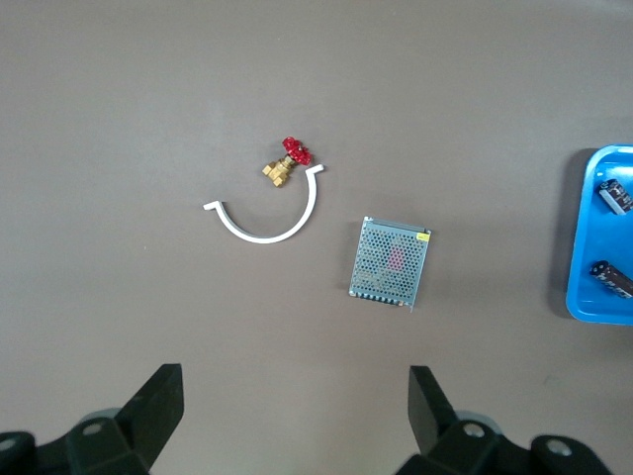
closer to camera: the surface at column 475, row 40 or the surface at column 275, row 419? the surface at column 475, row 40
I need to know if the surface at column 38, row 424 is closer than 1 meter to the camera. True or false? true
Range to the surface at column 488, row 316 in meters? 0.617 meters
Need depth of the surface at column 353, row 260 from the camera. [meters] 0.622 meters
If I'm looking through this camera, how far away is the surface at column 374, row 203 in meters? 0.606 meters
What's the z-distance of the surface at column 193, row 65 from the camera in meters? 0.596 meters
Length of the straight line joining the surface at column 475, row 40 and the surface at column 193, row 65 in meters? 0.429 meters
